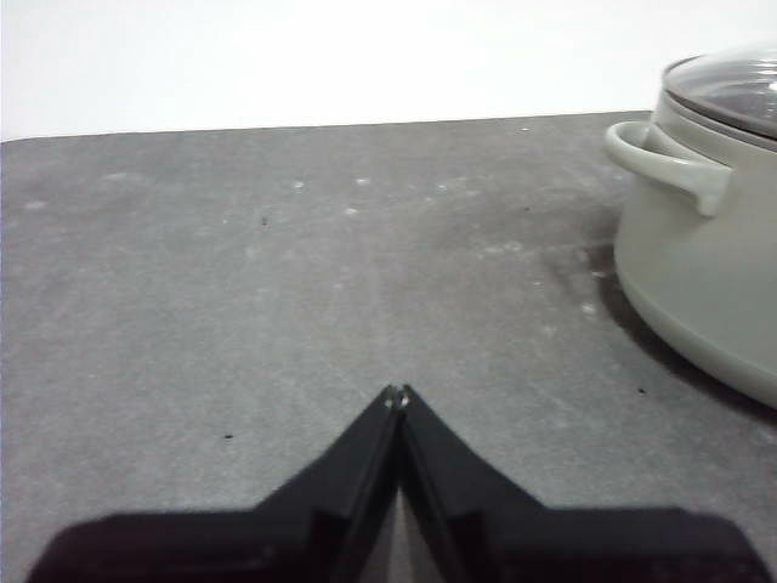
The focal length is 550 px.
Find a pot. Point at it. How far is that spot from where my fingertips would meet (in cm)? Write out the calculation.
Where the fingertips would meet: at (397, 403), depth ≈ 13.3 cm
Pot: at (704, 267), depth ≈ 26.7 cm
Forward = object depth - fingertip depth = 26.7 - 13.3 = 13.4 cm
Right of the fingertips ≈ 14.8 cm
Down from the fingertips ≈ -3.9 cm
Straight-line distance = √(forward² + right² + down²) = √(13.4² + 14.8² + (-3.9)²) = 20.3 cm
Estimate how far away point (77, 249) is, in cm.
43.1
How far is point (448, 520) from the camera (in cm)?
7.5
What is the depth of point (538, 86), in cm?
74.8
